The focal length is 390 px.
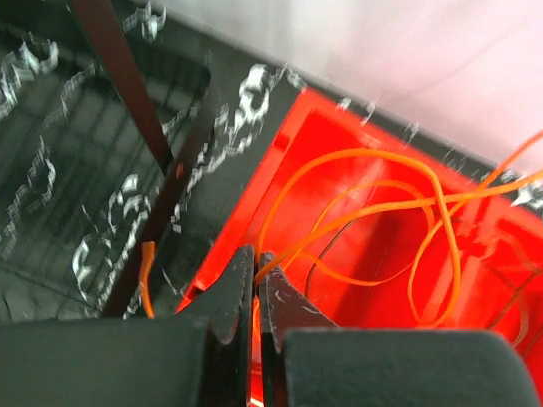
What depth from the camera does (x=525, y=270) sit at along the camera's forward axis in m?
0.255

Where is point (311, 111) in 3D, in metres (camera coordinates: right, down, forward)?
(0.022, -0.050, 0.213)

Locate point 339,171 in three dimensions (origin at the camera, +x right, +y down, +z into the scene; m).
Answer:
(0.047, -0.022, 0.273)

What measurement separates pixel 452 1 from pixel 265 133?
14.3cm

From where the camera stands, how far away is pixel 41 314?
241mm

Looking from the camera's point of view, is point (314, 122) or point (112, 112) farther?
point (112, 112)

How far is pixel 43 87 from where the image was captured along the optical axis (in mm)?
272

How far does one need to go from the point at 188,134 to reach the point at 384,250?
0.518 ft

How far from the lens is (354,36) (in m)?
0.242

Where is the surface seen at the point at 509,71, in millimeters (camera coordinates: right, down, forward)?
(133, -74, 219)

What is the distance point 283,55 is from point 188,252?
0.159 m

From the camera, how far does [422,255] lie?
0.229 meters

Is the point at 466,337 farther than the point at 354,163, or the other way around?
the point at 354,163

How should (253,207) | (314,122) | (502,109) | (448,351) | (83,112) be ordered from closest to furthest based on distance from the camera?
(448,351) < (253,207) < (314,122) < (502,109) < (83,112)

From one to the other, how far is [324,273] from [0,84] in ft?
0.858

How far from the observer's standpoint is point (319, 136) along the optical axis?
0.759 feet

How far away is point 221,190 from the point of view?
0.276 metres

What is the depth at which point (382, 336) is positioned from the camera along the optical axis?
4.0 centimetres

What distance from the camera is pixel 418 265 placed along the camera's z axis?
22.7cm

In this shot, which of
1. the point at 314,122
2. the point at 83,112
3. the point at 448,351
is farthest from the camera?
the point at 83,112

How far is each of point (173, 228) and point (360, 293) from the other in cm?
13.7

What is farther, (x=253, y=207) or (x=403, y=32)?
(x=403, y=32)

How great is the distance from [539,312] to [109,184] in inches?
12.46
